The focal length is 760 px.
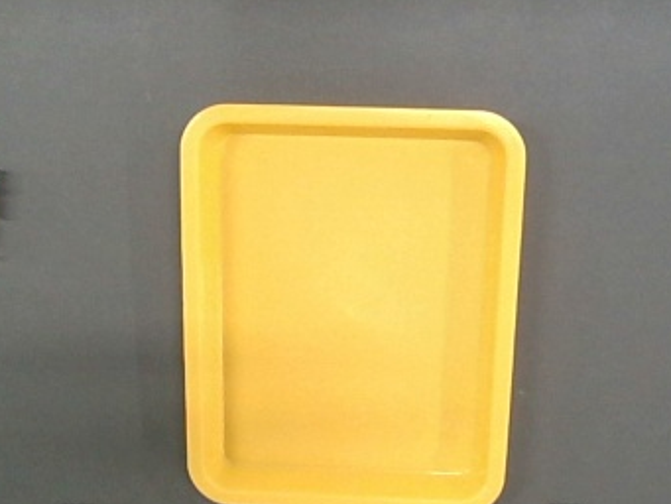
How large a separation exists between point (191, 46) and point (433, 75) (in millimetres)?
194

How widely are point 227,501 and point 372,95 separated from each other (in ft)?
1.185

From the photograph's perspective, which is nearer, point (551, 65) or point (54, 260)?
point (551, 65)

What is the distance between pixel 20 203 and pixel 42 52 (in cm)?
12.6

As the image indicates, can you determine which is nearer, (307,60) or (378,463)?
(307,60)

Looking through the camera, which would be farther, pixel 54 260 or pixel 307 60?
pixel 54 260

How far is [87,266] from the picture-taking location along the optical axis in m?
0.650

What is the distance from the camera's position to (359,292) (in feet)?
2.076

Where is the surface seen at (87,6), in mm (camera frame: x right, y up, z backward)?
(-197, 195, -613)

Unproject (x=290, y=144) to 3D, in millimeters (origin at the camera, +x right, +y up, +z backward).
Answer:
(-36, 86, -615)

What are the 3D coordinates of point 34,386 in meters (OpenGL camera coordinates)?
(-0.264, -0.119, -0.673)

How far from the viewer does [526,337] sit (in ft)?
2.062

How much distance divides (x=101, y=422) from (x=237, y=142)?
0.904 ft

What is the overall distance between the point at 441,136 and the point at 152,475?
1.274ft

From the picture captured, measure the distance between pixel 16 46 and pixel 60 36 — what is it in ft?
0.122

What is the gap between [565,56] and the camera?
0.588m

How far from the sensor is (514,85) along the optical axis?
1.953 feet

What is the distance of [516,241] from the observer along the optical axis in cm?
58.7

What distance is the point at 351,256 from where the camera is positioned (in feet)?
2.059

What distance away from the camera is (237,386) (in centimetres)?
65.5

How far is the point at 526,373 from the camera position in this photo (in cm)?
63.4
